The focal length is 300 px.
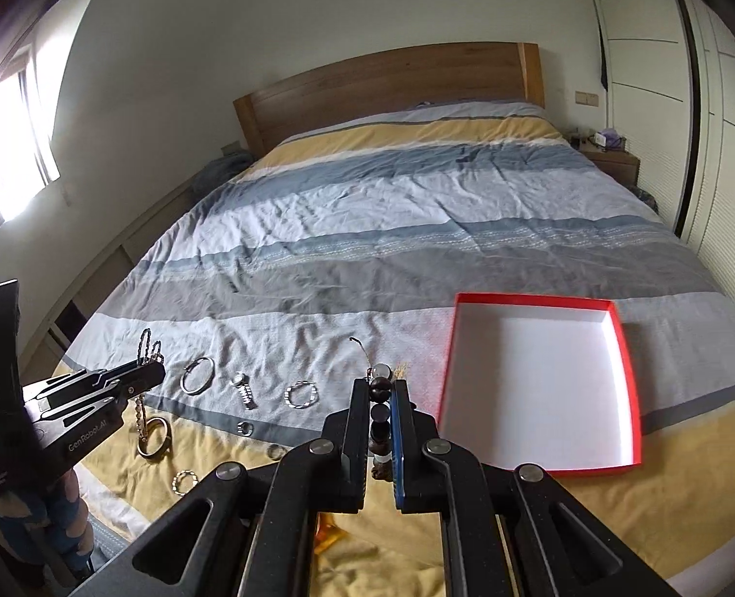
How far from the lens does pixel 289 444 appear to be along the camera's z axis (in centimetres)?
30.1

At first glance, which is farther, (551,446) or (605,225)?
(605,225)

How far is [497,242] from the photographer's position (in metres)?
0.49

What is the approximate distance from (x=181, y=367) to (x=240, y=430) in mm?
199

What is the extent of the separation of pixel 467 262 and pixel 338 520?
1.328 ft

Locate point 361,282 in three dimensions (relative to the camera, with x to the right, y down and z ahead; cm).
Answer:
(-1.0, -2.7, 49.0)

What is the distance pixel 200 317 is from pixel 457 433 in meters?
0.51

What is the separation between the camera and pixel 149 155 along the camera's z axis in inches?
53.74

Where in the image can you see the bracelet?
(380,408)

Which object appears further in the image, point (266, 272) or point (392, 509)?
point (266, 272)

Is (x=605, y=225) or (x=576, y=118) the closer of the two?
(x=605, y=225)

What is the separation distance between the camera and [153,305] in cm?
63.3

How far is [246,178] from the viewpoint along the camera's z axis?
1357 mm

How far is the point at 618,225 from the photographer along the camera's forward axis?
45.2 cm

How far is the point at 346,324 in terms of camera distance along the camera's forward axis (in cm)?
42.1

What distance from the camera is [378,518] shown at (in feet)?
0.72

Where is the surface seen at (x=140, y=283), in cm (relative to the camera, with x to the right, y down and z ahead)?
(-72.9, -5.8, 76.0)

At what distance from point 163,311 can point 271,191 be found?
65.8cm
